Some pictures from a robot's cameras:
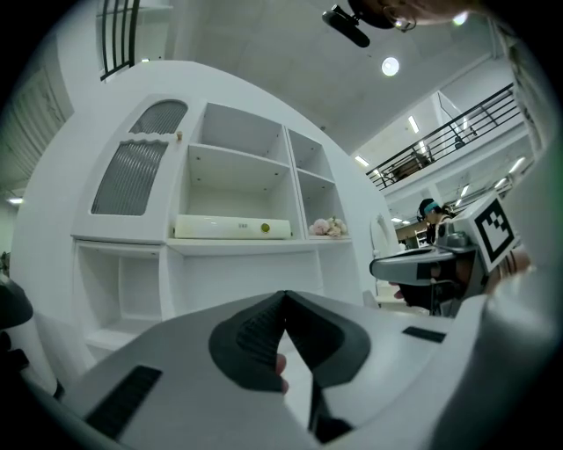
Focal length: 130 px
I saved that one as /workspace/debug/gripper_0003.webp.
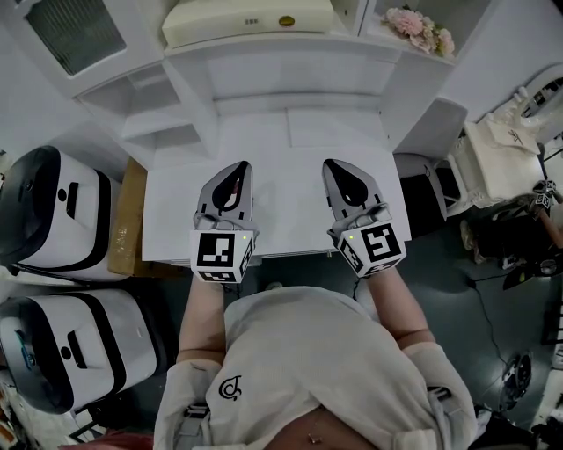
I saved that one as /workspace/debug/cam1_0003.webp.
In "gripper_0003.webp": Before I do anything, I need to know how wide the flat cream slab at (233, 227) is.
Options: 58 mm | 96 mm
58 mm

